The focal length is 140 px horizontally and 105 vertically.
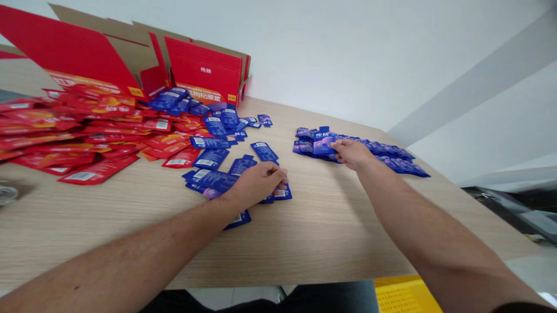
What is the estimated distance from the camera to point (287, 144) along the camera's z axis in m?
0.549

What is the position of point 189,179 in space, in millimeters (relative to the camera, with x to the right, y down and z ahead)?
(-196, 68, 308)

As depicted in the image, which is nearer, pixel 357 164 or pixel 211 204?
pixel 211 204

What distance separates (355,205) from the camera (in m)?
0.383

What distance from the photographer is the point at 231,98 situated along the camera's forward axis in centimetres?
53.5

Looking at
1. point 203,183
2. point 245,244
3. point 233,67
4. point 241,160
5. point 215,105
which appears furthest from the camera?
point 215,105

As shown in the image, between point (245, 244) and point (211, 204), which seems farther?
point (245, 244)

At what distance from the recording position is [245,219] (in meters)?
0.270

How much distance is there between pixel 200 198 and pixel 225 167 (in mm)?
117

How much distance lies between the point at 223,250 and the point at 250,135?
1.471 feet

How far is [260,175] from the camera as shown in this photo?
0.247m

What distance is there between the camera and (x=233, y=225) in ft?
0.833

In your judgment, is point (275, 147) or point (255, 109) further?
point (255, 109)

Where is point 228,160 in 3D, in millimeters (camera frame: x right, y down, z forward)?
(-139, 13, 396)

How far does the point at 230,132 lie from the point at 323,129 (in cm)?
32.6

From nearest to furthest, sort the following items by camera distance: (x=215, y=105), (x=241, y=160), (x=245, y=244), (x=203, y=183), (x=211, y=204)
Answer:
(x=211, y=204)
(x=245, y=244)
(x=203, y=183)
(x=241, y=160)
(x=215, y=105)

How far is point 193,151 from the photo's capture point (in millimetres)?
381

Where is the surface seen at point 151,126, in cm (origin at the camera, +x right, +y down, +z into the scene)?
(-32.5, -10.7, 35.4)

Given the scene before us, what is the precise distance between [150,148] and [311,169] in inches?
17.98

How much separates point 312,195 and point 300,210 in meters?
0.070

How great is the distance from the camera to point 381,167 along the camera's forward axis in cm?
29.2

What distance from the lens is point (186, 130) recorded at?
406mm

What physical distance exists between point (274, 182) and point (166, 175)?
0.258 meters
